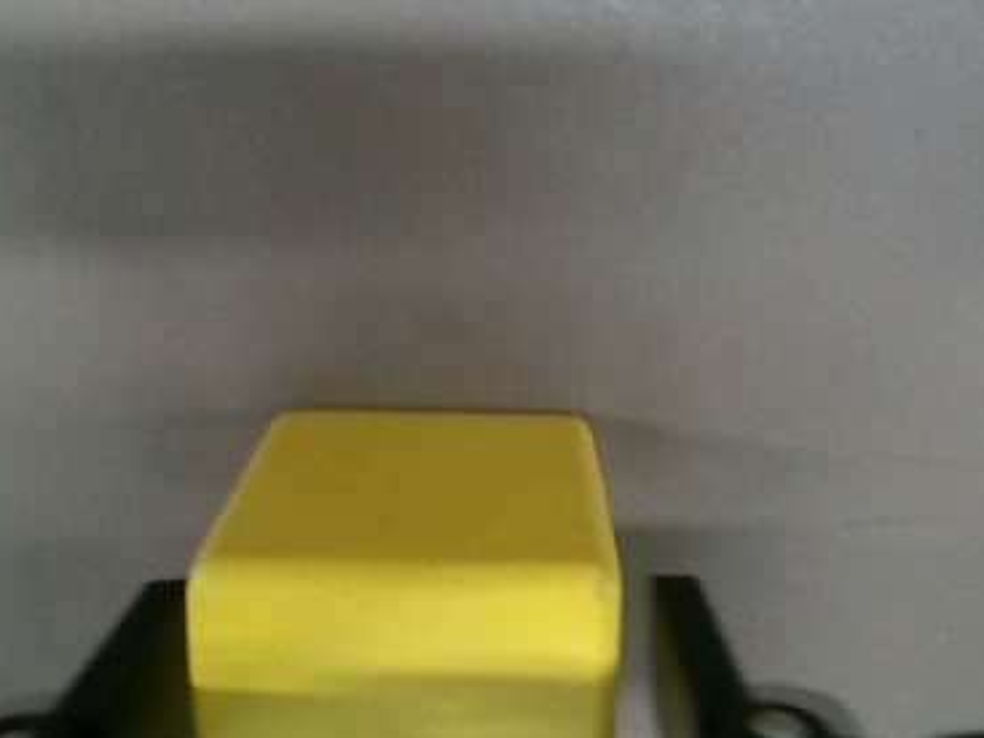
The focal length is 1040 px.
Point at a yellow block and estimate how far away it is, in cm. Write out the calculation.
Position in the image: (406, 586)
Edges: (191, 645), (618, 645)
Span in pixels = 618 - 191 = 427 px
Actual span ≈ 4.7 cm
Depth = focal length * actual span / span in pixels = 1040 * 4.7 / 427 = 11.4 cm
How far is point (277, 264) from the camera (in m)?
0.150
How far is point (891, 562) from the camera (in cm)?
16.0
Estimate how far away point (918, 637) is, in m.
0.162
